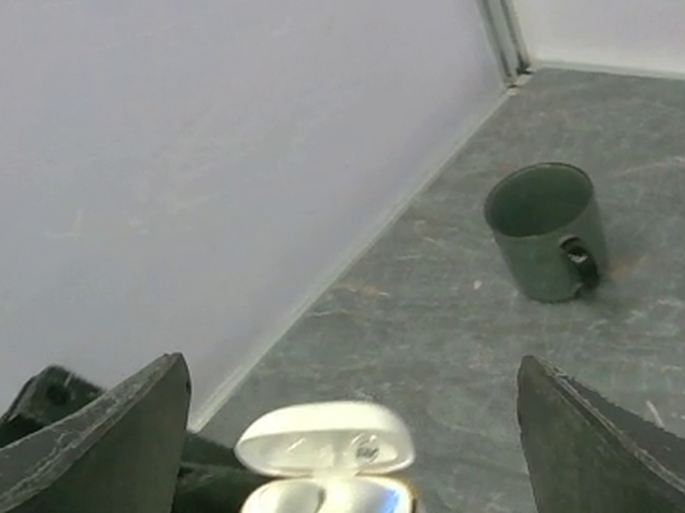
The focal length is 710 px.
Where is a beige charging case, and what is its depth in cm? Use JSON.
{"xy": [338, 508], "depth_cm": 19.3}
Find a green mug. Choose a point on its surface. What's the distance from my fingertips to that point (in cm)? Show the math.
Where the fingertips would meet: pixel (352, 374), depth ≈ 14.9 cm
Green mug: pixel (555, 201), depth ≈ 60.9 cm
Forward = object depth - fingertip depth = 60.9 - 14.9 = 46.0 cm
Right of the fingertips ≈ 16.9 cm
Down from the fingertips ≈ -8.5 cm
Distance = √(forward² + right² + down²) = √(46.0² + 16.9² + (-8.5)²) = 49.7 cm
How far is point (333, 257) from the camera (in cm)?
84.0
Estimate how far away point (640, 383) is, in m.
0.526
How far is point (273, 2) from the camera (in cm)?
69.4
